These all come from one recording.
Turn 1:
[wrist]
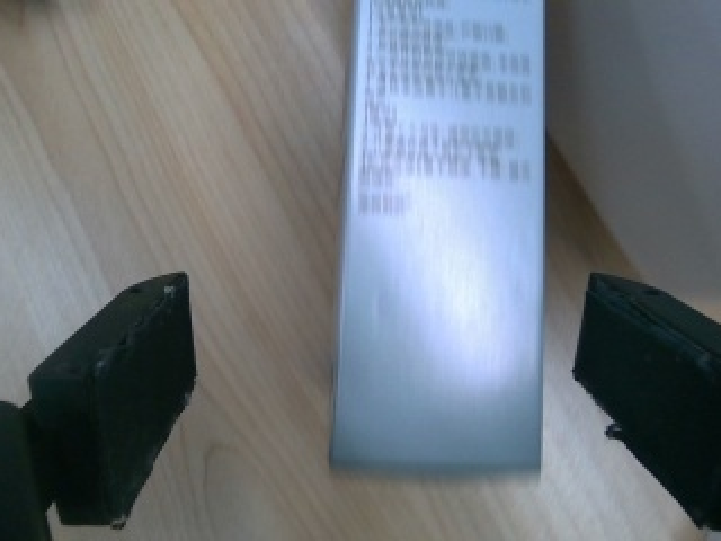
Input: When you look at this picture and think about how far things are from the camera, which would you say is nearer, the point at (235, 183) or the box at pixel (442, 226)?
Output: box at pixel (442, 226)
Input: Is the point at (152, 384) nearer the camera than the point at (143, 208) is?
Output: yes
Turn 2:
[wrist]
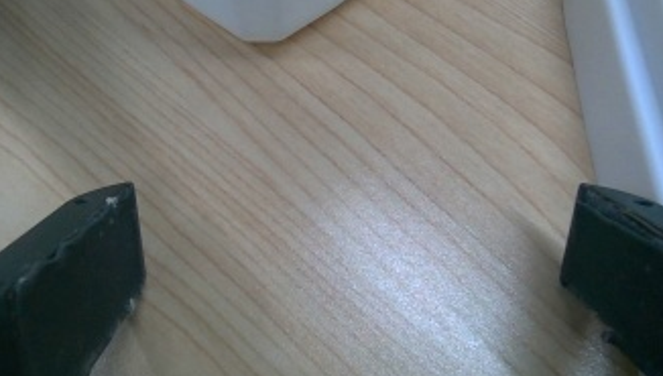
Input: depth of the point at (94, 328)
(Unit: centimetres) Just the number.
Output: 6.9
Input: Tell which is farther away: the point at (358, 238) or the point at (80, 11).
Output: point at (80, 11)
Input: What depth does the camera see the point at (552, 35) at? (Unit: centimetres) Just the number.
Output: 13.0
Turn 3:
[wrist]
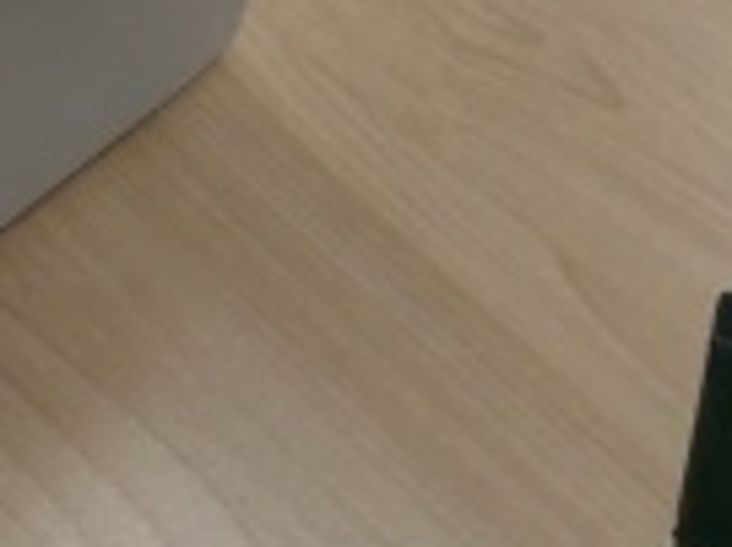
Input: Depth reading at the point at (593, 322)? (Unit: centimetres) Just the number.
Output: 27.3
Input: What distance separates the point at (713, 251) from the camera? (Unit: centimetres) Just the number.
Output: 29.1
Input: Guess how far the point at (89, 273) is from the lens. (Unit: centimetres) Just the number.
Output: 24.6
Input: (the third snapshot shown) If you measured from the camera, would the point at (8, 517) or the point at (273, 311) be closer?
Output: point at (8, 517)
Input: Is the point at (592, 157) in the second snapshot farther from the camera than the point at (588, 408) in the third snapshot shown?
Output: no
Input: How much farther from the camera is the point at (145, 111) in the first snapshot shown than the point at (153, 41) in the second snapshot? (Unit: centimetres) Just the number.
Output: 5.1
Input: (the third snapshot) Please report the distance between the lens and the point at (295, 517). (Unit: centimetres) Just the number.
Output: 23.1
